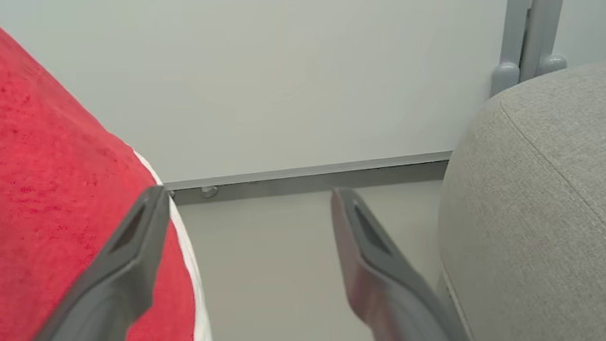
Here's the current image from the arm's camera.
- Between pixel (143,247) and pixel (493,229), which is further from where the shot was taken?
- Pixel (493,229).
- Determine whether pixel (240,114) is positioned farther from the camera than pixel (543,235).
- Yes.
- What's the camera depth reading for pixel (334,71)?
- 0.694 m.
